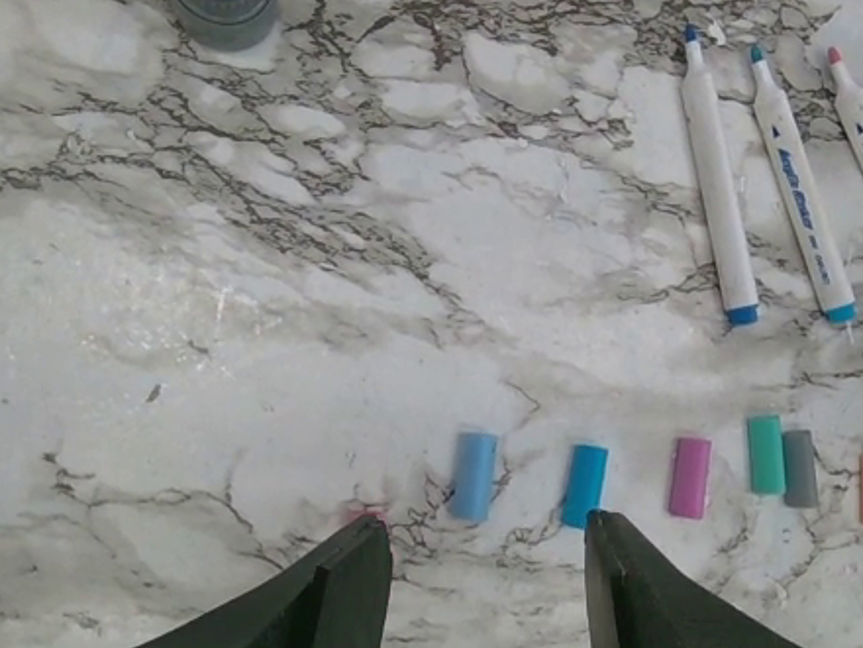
<question>how far forward along the approach axis is the pink pen cap at (693, 462) relative to the finger tips
A: 9.7 cm
B: 4.6 cm
C: 20.5 cm</question>
<answer>A: 9.7 cm</answer>
<question>What is the Euclidean distance from the gripper fingertips to the white pen at (701, 99)?
A: 43.6 cm
B: 91.1 cm
C: 10.0 cm
D: 20.8 cm</question>
<answer>D: 20.8 cm</answer>
<question>My fingers vs the blue cap at (587, 472): how far apart, left to right?
A: left 3.1 cm
B: right 3.1 cm</question>
<answer>B: right 3.1 cm</answer>
<question>To center the gripper on the pink pen cap at (693, 462), go left or right?
A: right
B: left</question>
<answer>A: right</answer>
<question>How far in front of the tool tip does the blue cap at (587, 472) sit along the approach axis, ignoring sideways offset?
A: 8.7 cm
B: 33.3 cm
C: 17.0 cm
D: 4.4 cm</question>
<answer>A: 8.7 cm</answer>
